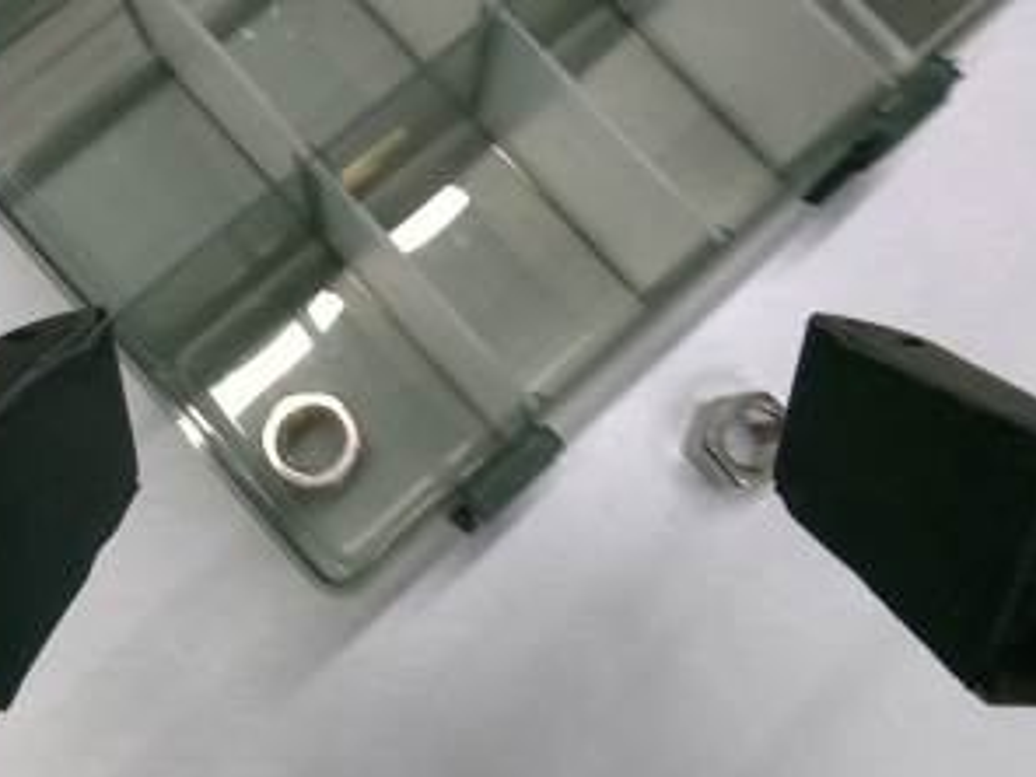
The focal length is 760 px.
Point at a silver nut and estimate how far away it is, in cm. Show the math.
Position in the image: (736, 432)
Edges: (722, 488), (744, 393)
Size in the image = √((744 - 722)² + (488 - 393)²) = 98 px
Actual size ≈ 2.2 cm
Distance from the camera = focal length × actual size / size in the image = 760 × 2.2 / 98 = 17.1 cm
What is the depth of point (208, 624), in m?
0.170
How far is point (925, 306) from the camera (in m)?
0.187
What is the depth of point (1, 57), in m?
0.182
